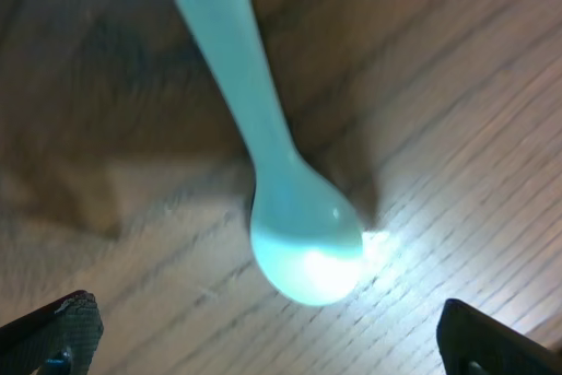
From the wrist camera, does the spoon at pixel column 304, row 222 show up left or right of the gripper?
Right, judging by the image.
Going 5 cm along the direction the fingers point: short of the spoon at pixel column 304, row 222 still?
no
